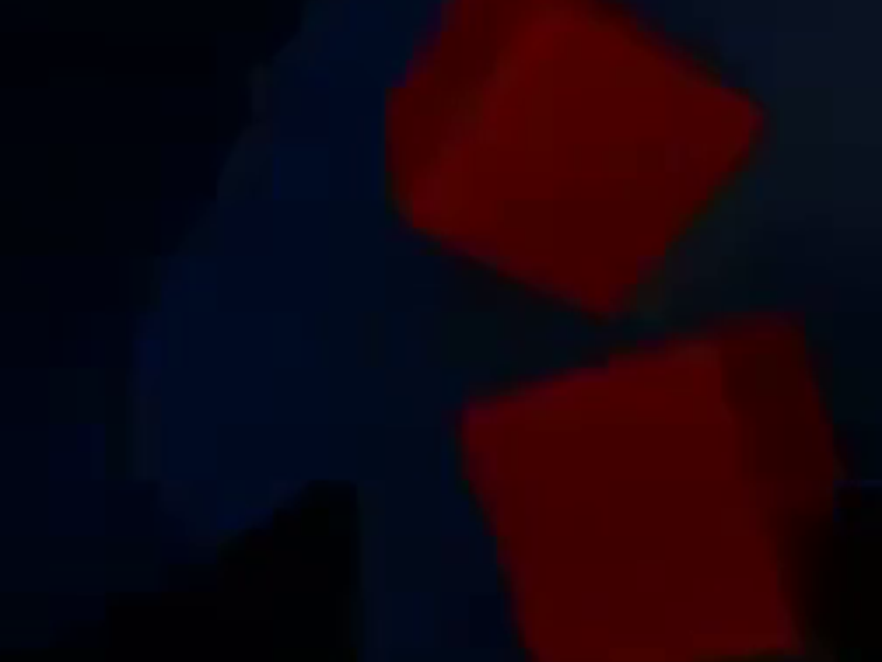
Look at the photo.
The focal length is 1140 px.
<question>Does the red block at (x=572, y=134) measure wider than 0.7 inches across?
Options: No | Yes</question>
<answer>Yes</answer>
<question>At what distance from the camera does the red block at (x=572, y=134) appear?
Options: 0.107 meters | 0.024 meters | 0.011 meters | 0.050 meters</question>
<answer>0.107 meters</answer>
